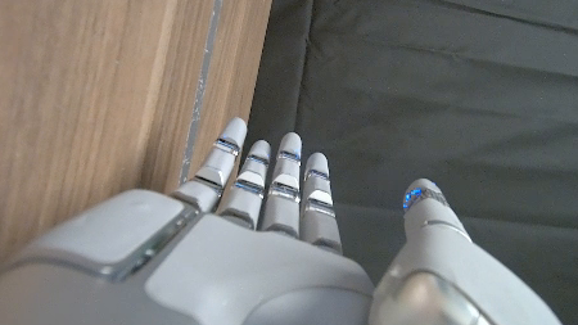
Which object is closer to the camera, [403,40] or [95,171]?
[95,171]

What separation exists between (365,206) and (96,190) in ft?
1.532

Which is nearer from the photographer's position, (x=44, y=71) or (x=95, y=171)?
(x=44, y=71)

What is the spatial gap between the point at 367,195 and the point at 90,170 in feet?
1.553

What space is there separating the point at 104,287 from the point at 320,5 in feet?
1.841

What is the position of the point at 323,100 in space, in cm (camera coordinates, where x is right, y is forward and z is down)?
(6.7, 53.5, -10.7)

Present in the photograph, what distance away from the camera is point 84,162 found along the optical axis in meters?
0.145

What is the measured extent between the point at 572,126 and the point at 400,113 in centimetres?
36.1

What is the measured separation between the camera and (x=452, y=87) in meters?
0.532

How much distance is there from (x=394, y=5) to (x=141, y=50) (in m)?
0.502

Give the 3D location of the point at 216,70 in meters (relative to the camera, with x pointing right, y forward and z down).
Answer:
(-0.074, 0.305, -0.089)

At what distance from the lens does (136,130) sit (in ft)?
0.601

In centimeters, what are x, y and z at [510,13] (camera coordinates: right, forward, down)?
(43.3, 52.4, -26.8)

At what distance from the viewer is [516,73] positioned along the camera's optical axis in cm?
53.0

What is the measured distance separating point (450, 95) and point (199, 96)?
479mm

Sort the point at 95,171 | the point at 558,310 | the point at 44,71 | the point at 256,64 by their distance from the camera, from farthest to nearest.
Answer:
the point at 558,310 → the point at 256,64 → the point at 95,171 → the point at 44,71

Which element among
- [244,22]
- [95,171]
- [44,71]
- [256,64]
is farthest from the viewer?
[256,64]

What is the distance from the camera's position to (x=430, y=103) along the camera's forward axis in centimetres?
53.4

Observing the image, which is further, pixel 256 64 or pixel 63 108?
pixel 256 64

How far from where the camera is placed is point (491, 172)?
0.542 metres

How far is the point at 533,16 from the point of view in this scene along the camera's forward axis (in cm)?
52.4

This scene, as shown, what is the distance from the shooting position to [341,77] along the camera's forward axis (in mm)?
533

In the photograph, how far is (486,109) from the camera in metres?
0.535
